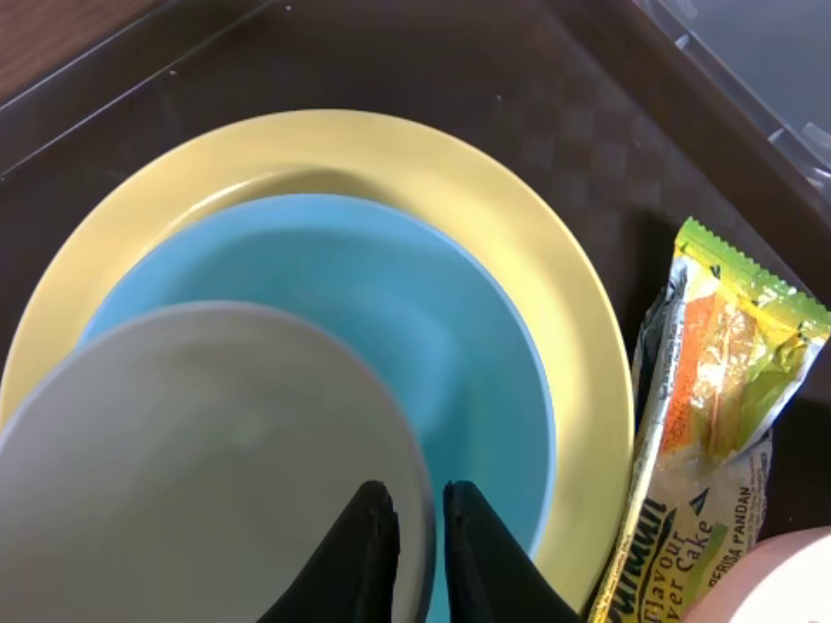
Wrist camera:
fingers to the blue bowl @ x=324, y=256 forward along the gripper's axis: 7.3 centimeters
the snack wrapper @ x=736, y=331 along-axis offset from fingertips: 7.4 centimeters
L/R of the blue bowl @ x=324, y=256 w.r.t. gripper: Left
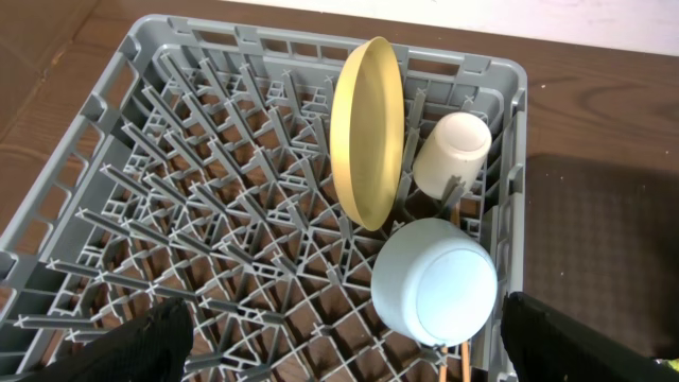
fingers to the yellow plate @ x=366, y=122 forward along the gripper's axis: 29.7 centimeters
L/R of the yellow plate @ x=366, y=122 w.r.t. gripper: Right
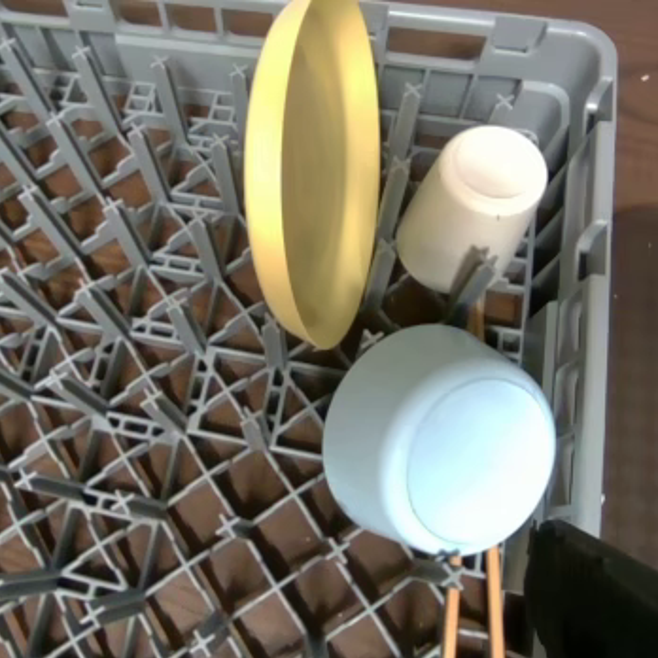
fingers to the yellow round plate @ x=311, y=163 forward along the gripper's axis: 28.1 centimeters
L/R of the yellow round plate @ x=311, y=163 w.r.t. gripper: Right
